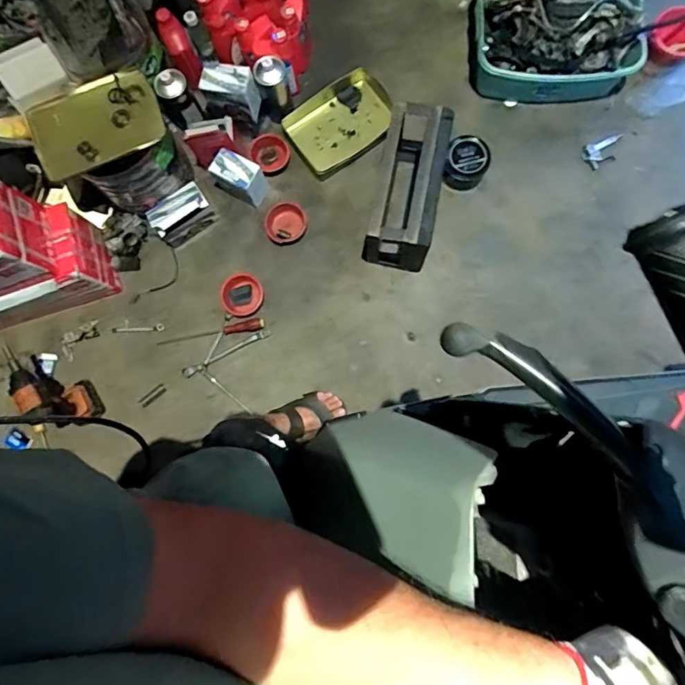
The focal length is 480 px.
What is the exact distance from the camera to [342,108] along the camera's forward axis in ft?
4.749

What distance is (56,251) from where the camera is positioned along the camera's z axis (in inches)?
48.24

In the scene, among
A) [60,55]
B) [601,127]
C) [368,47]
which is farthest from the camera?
[368,47]

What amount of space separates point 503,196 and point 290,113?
26.75 inches

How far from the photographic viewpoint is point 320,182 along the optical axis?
1419 millimetres

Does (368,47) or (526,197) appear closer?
(526,197)

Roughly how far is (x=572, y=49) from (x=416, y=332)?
864 millimetres

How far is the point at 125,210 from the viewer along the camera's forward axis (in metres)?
1.349

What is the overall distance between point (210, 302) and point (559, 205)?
104.5cm

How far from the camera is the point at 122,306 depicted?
1412mm

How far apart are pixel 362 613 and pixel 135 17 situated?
1418mm

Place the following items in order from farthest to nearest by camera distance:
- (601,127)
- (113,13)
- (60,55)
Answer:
(601,127)
(60,55)
(113,13)

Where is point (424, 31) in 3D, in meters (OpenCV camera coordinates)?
(0.278, -1.063, 1.548)

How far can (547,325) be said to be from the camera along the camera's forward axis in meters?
1.427

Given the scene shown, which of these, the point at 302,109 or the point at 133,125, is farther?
the point at 302,109

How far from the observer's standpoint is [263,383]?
137.9 centimetres

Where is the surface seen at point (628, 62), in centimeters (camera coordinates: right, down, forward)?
(80.9, -79.5, 129.5)

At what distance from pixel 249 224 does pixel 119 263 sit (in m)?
0.404

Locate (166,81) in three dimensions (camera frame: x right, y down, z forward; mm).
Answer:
(-479, -713, 1245)

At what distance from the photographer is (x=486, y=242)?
1.445 meters

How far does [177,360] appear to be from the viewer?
1384 millimetres

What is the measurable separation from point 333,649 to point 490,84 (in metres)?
1.523

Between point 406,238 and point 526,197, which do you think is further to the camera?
point 526,197
